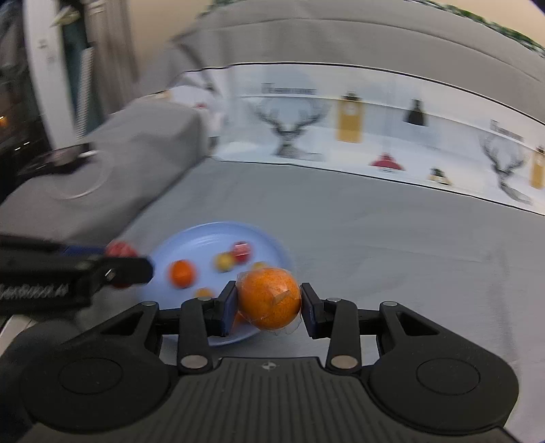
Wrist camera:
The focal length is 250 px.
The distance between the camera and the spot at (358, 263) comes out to 349 mm.
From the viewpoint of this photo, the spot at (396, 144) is 553 mm away.
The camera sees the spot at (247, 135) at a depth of 643 mm.
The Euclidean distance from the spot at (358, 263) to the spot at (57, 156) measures 496 mm.
